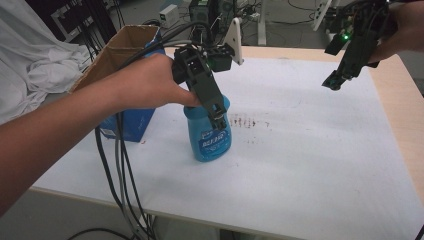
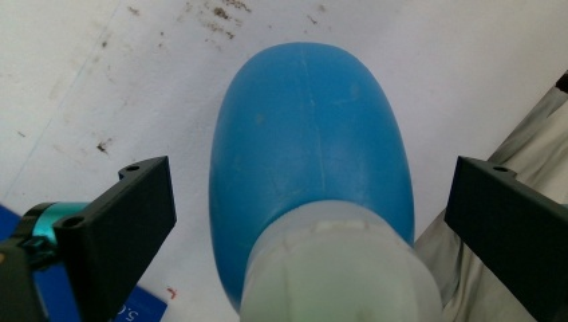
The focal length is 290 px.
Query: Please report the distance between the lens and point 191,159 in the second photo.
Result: about 23 cm
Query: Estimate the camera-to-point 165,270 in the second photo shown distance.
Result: about 25 cm
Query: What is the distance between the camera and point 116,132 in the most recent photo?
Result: about 22 cm
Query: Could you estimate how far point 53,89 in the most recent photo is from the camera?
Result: about 21 cm
